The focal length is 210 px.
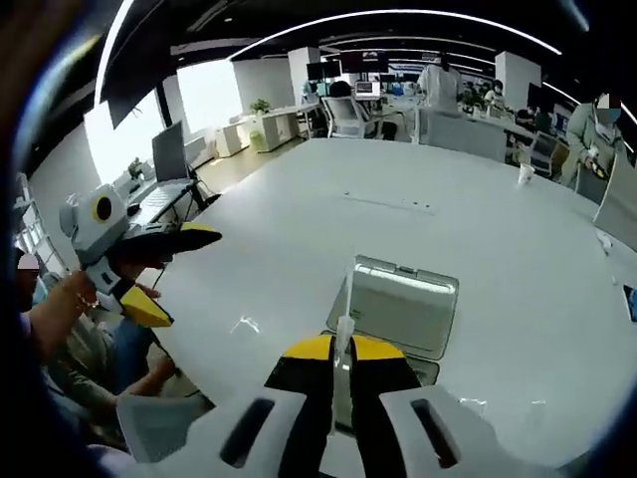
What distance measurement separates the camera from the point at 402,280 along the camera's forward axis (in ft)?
0.93

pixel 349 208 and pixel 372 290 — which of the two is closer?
pixel 372 290

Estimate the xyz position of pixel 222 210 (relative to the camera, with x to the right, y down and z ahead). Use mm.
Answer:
(-383, -108, 649)

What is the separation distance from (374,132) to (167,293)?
8.068ft

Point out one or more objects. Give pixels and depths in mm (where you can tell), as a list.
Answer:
- divider [344, 329]
- dual guide fixture [400, 303]: 269 mm

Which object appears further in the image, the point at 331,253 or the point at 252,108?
the point at 252,108

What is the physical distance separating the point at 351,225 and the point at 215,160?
477.9cm

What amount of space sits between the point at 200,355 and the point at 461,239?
23.12 inches

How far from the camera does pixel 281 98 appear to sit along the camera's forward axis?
4.74 metres

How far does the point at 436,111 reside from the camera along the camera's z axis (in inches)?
49.67

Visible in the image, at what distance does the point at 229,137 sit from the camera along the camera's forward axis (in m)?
3.68

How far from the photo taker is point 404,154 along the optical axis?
2.736 feet

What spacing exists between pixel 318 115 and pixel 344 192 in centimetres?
387.3

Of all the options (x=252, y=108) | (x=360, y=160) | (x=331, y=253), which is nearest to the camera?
(x=331, y=253)

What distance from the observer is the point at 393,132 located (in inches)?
94.54

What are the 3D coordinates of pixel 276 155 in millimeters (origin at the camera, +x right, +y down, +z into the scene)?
(-1007, -1518, 3394)

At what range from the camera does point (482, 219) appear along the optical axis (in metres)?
0.46

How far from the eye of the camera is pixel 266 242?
1.601ft
